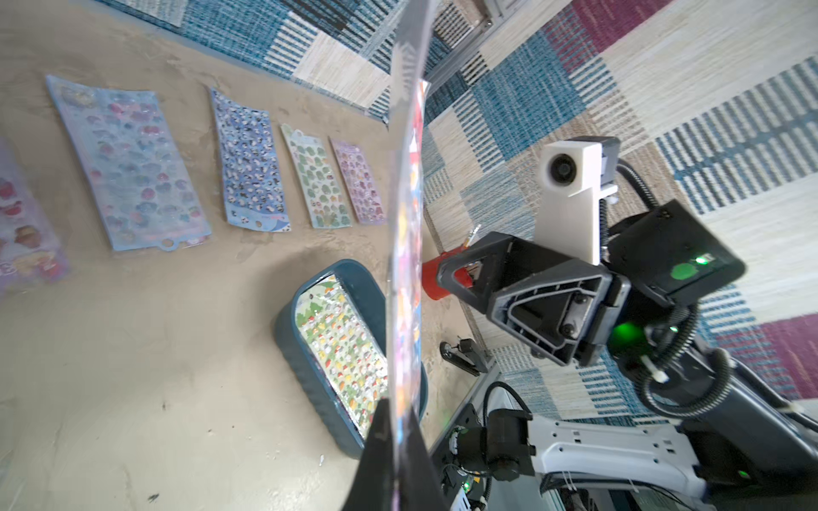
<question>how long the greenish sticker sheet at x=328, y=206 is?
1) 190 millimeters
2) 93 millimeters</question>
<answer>1</answer>
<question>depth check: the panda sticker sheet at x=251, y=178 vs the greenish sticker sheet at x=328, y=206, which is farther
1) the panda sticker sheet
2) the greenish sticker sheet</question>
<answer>2</answer>
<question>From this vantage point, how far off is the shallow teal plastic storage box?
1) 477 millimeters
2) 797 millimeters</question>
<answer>1</answer>
